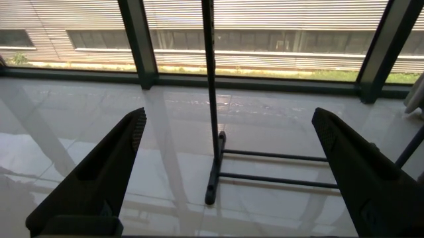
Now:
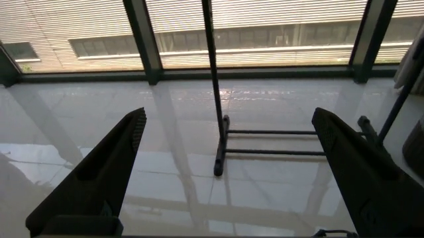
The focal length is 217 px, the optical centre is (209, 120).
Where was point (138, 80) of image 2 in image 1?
[130, 83]
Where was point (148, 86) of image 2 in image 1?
[141, 90]
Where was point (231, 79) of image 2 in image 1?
[230, 89]
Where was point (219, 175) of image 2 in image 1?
[211, 204]
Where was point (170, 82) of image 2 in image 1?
[165, 87]
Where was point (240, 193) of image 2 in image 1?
[231, 229]
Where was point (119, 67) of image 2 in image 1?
[111, 67]
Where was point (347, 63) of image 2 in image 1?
[354, 79]
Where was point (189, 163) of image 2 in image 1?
[176, 187]
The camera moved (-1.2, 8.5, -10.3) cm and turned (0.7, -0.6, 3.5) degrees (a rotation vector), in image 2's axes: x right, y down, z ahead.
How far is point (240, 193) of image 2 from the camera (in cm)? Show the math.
Same point in image 1: (231, 229)
Lens distortion: small
Without the rotation = (231, 229) rotated by (-0.7, 0.6, -3.5) degrees = (240, 231)
Parallax in y = 231 - 193 = 38 px
Pixels from centre = 231 - 120 = 111 px
Depth = (focal length * move down - pixels from centre * move ahead) / parallax = (217 * 8.5 - 111 * (-10.3)) / 38 = (1844.5 - (-1143.3)) / 38 = 2987.8 / 38 = 78.6 cm
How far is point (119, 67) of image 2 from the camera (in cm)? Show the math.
Same point in image 1: (111, 67)
Lens distortion: small
Without the rotation = (111, 67) rotated by (-0.7, 0.6, -3.5) degrees = (111, 76)
Parallax in y = 76 - 67 = 9 px, too small to triangulate
Depth by eye ≈ 148.7 cm
